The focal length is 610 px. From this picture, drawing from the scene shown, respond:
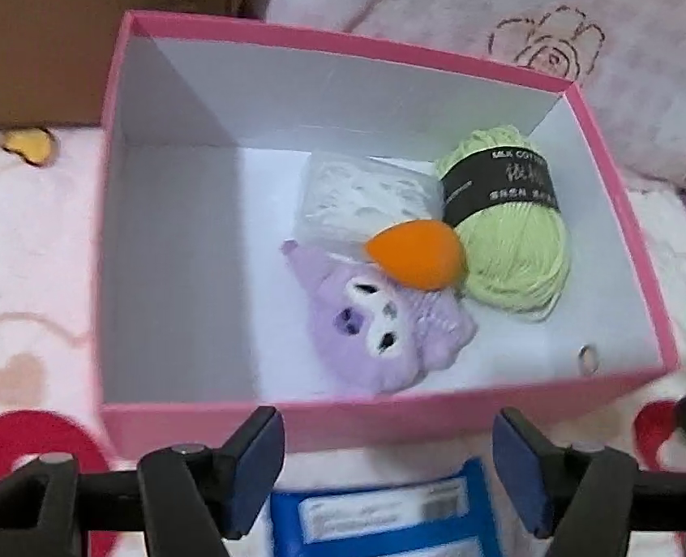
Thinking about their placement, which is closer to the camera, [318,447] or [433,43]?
[318,447]

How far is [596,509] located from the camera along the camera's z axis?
7.7 cm

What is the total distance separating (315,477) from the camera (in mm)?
321

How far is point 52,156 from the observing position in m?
0.353

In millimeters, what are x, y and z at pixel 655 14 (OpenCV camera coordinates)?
(227, -196, 372)

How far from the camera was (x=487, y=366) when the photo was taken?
377mm

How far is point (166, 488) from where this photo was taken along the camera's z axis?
0.284 feet

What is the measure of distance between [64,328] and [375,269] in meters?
0.182

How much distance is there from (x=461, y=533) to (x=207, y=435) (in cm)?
15.9

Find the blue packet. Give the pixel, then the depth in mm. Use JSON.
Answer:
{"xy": [389, 530], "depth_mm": 303}

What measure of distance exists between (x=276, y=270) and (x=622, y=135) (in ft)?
1.009

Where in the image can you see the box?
(378, 420)

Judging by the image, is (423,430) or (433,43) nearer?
(423,430)

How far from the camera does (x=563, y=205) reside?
15.43 inches

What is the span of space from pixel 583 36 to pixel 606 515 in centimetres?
39.9

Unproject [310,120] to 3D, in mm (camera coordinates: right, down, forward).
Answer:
(-21, -102, 383)

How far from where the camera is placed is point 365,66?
343 millimetres

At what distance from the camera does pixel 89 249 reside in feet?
1.106

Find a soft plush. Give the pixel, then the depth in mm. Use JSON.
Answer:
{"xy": [378, 321], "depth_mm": 329}

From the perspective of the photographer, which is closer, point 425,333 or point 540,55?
point 425,333
